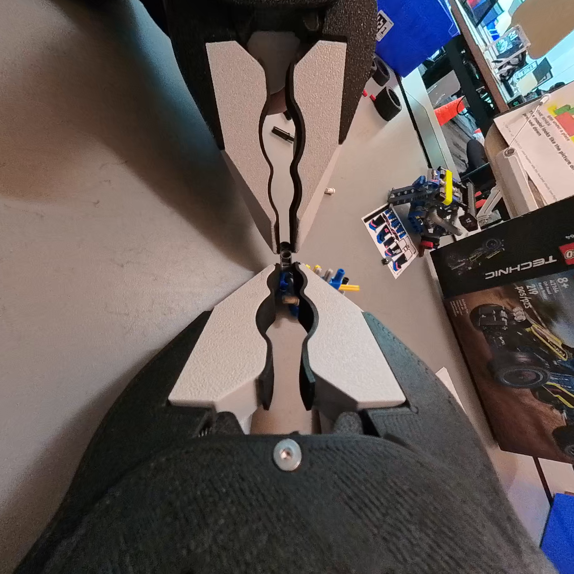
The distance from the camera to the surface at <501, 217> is 80.5 centimetres.
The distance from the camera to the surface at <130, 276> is 12.5 centimetres.
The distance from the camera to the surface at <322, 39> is 11.1 centimetres.
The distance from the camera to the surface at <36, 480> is 8.9 centimetres.
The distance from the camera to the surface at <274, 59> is 12.9 centimetres.
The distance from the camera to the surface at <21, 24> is 12.9 centimetres.
